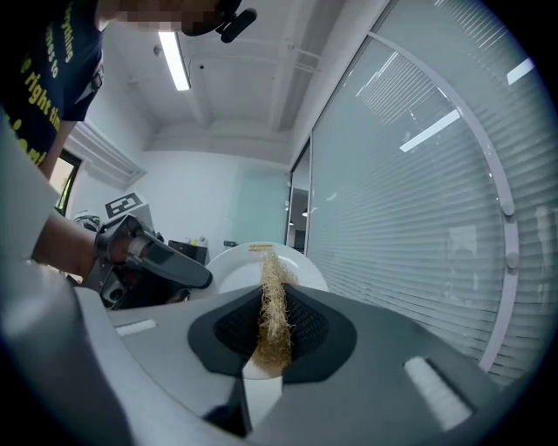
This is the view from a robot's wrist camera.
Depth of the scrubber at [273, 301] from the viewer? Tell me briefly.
The distance from the camera to the scrubber at [273, 301] is 86 mm.

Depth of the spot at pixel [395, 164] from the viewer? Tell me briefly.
The distance from the camera to the spot at pixel [395, 164] is 373 mm.

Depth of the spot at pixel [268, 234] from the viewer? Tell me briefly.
The distance from the camera to the spot at pixel [268, 234] is 2004 mm.

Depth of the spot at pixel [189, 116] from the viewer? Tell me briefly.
The distance from the camera to the spot at pixel [189, 116] is 2036 mm.

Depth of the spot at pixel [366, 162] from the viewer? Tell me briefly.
The distance from the camera to the spot at pixel [366, 162] is 531 mm.

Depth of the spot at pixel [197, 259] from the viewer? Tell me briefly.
The distance from the camera to the spot at pixel [197, 259] is 1532 mm.

